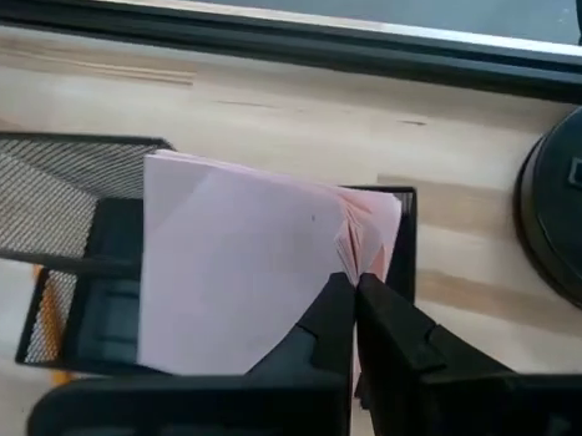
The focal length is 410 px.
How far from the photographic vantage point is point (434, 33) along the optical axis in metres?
0.256

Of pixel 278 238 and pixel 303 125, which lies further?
pixel 303 125

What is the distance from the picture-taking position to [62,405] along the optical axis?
37 mm

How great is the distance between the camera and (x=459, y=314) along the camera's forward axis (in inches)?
8.59

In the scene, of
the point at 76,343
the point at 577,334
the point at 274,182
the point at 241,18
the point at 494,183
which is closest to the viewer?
the point at 274,182

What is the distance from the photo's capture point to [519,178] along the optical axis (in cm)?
23.2

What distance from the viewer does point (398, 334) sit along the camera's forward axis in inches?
2.74

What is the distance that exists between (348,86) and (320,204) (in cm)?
18.1

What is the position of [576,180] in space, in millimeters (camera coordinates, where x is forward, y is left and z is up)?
(197, -147, 20)

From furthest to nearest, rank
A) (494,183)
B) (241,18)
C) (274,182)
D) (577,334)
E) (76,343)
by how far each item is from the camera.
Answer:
(241,18), (76,343), (494,183), (577,334), (274,182)

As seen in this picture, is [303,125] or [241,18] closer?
[303,125]

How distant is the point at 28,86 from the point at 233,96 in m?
0.168

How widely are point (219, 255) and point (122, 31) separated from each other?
271 mm

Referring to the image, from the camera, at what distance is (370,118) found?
10.30 inches

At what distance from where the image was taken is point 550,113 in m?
0.240

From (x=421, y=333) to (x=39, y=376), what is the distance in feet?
0.875

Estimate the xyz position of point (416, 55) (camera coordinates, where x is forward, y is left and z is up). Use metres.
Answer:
(0.255, -0.081, 0.105)

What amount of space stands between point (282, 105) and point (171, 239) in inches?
6.96

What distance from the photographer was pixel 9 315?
27.2cm

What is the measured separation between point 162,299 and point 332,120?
17.9 centimetres

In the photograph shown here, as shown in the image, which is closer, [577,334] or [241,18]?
[577,334]

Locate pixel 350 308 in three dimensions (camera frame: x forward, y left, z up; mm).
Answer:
(82, -12, -18)

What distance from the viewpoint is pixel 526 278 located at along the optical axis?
216 millimetres
